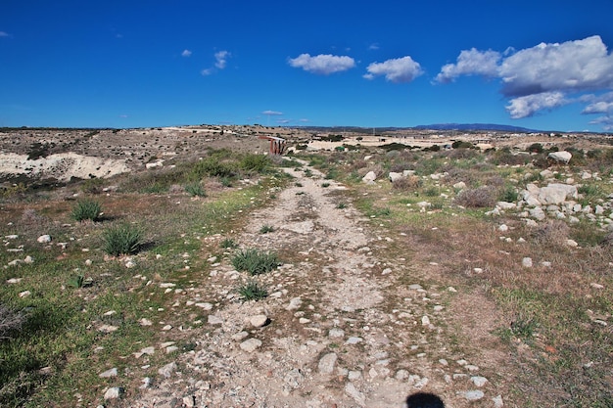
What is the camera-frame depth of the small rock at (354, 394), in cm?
320.7
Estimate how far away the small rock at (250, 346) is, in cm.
393.8
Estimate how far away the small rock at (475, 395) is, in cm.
312.1
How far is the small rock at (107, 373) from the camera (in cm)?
337.9
